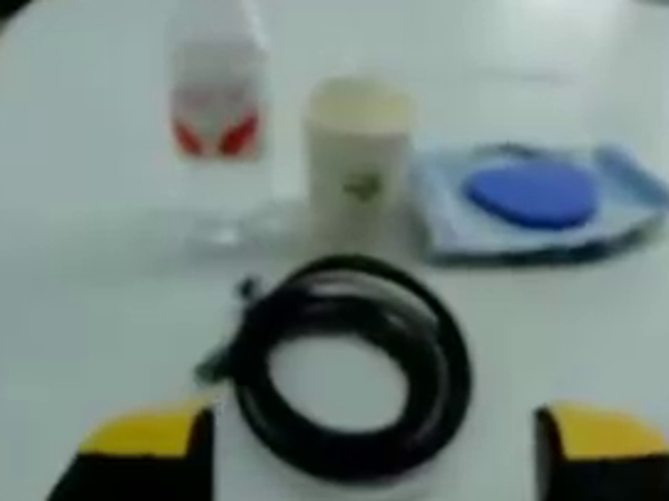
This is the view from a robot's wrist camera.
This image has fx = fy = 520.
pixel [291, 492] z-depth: 20.0 cm
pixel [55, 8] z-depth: 63.5 cm
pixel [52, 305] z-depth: 25.8 cm
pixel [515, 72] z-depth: 55.6 cm
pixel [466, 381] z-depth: 22.0 cm
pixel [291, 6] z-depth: 67.0 cm
